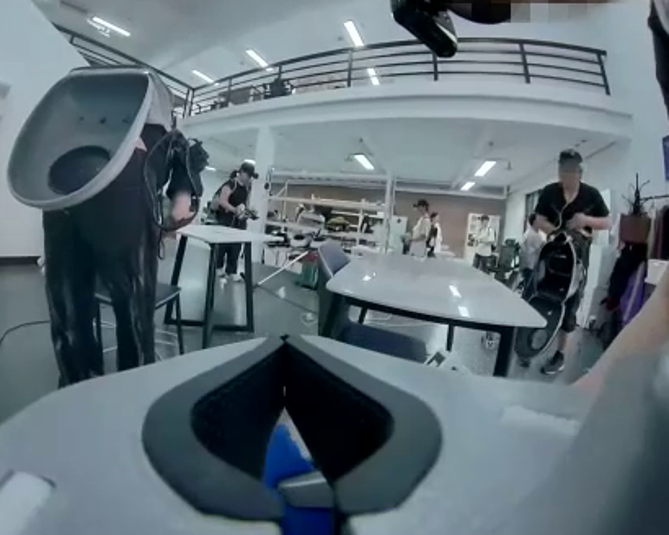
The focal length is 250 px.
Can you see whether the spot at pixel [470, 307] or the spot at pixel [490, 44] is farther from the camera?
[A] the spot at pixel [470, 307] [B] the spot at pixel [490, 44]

B

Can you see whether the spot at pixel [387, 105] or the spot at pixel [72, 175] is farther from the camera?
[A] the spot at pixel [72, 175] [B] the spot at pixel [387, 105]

B

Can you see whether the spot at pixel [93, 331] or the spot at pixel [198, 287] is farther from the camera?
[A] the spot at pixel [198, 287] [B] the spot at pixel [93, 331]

A

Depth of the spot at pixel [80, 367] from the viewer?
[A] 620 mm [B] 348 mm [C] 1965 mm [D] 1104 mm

A

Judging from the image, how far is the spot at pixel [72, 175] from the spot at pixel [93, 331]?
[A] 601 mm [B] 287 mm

A

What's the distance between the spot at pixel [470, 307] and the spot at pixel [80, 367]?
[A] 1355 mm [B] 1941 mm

A

